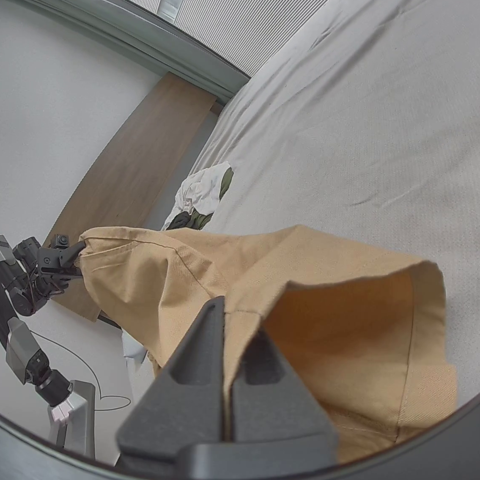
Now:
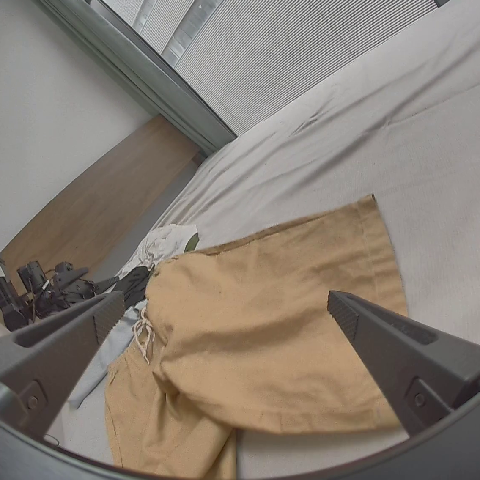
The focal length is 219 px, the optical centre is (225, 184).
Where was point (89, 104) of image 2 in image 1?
[98, 80]
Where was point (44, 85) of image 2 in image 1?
[48, 74]
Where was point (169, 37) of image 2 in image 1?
[159, 0]
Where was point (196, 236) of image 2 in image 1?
[230, 170]
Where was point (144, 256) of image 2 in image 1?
[183, 203]
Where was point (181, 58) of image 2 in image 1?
[176, 16]
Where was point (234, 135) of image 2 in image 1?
[248, 77]
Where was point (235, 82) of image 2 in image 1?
[238, 21]
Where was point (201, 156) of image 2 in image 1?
[219, 104]
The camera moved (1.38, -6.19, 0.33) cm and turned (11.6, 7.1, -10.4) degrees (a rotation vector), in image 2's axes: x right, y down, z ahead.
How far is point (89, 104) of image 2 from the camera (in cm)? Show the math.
Match in image 1: (98, 80)
Lens distortion: too large to triangulate
Depth ≈ 125.9 cm
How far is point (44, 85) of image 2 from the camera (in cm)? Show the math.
Match in image 1: (48, 74)
Lens distortion: too large to triangulate
Depth ≈ 108.7 cm
